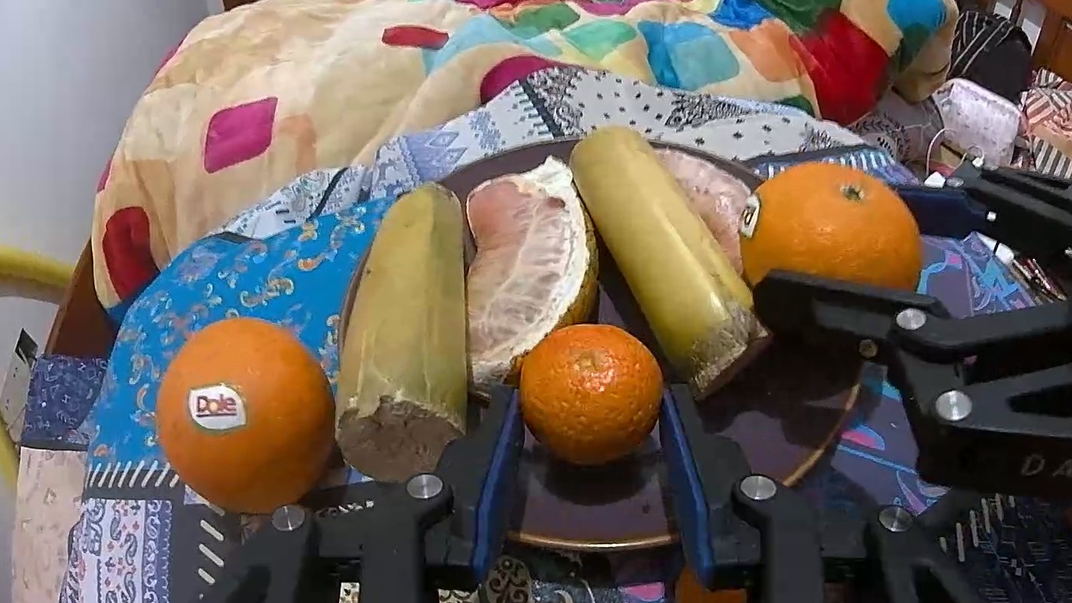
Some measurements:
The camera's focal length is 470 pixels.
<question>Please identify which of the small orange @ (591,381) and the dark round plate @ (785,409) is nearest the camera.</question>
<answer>The closer one is the small orange.</answer>
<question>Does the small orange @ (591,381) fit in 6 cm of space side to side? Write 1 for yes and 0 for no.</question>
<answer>1</answer>
